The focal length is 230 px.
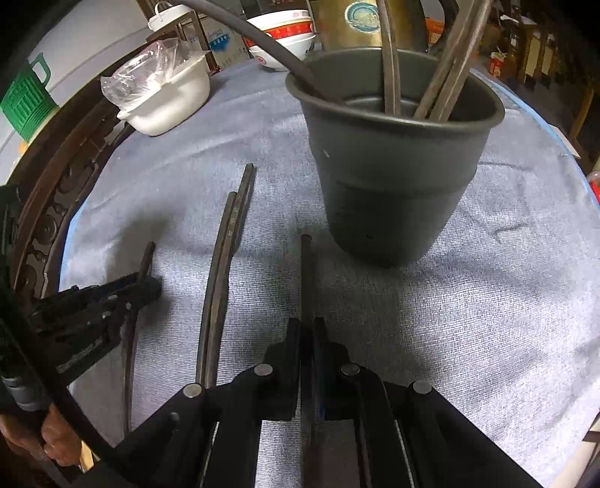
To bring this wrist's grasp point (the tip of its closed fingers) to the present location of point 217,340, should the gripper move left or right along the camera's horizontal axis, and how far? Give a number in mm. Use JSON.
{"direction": "left", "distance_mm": 56}

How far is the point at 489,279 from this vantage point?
0.112 metres

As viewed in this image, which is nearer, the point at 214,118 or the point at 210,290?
the point at 210,290

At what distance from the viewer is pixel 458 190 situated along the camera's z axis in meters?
0.071

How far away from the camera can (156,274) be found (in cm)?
16.8

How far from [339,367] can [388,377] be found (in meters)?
0.047

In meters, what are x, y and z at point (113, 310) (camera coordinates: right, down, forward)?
(-0.128, 0.030, 0.113)

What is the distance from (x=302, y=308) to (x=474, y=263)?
0.114 metres

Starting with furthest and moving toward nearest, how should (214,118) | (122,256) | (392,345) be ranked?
(214,118)
(122,256)
(392,345)

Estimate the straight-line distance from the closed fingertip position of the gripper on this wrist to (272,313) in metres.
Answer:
0.022

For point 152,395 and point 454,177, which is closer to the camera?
point 454,177

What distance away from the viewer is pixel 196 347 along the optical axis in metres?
0.138

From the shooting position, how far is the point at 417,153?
0.171 ft

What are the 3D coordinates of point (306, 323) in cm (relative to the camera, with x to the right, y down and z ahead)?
(0.2, 3.3, 12.5)

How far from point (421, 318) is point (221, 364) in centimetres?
12.4

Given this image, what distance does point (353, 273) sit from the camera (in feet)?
0.443

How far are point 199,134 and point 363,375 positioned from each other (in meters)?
0.315

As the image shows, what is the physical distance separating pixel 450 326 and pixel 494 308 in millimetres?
36

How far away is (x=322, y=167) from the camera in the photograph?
86 millimetres

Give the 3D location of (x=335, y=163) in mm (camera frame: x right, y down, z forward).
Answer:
(11, -35, 73)

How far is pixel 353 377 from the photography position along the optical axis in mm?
75

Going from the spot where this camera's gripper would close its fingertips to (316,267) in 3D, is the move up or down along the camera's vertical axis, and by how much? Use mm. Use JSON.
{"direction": "up", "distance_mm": 35}

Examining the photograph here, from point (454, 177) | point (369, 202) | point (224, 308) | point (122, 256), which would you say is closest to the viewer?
point (454, 177)

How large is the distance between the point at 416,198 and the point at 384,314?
73 mm

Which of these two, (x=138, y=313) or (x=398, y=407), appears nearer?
(x=398, y=407)

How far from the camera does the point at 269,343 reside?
0.129m

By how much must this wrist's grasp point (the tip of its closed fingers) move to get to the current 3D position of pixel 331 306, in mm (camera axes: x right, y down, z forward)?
(15, -12, 1)
